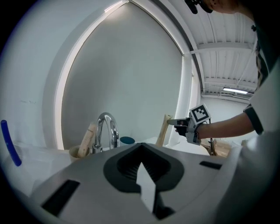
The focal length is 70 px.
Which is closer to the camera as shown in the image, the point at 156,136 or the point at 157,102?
the point at 157,102

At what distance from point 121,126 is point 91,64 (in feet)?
1.548

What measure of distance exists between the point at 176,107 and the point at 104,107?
44.45 inches

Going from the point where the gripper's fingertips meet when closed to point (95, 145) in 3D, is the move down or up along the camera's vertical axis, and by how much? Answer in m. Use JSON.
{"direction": "down", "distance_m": 0.075}

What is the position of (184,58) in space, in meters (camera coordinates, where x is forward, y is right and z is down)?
(1.082, 0.985, -1.208)

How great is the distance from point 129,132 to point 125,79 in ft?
1.381

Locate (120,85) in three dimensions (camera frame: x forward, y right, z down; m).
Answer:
(0.433, -0.139, -0.187)

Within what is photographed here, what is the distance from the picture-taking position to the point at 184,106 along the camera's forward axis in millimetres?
1065

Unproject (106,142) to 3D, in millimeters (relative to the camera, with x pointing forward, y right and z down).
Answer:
(420, -247, 219)

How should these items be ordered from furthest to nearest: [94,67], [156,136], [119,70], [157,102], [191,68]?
1. [191,68]
2. [156,136]
3. [157,102]
4. [119,70]
5. [94,67]

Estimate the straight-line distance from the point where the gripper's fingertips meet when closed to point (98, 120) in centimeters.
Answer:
16.9

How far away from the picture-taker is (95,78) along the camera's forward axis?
0.326 m

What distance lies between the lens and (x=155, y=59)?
59.7 centimetres

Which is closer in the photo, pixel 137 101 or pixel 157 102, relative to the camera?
pixel 137 101

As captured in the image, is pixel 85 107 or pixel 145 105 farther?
pixel 145 105

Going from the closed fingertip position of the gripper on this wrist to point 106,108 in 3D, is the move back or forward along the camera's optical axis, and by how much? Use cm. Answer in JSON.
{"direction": "forward", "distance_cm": 28.9}

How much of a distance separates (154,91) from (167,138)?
94.8 centimetres

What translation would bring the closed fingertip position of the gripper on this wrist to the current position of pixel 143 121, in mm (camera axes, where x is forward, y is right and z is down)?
(521, 20, 41)

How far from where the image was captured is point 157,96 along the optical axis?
27.68 inches

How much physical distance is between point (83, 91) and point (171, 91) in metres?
1.013

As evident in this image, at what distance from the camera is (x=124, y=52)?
1.283 ft

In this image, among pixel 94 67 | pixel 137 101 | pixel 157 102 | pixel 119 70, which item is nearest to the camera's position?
pixel 94 67

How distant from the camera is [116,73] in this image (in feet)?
1.313

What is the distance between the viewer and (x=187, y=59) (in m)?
1.044

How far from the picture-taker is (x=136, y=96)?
1.752ft

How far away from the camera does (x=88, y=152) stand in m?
0.191

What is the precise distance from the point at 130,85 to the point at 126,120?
0.275 m
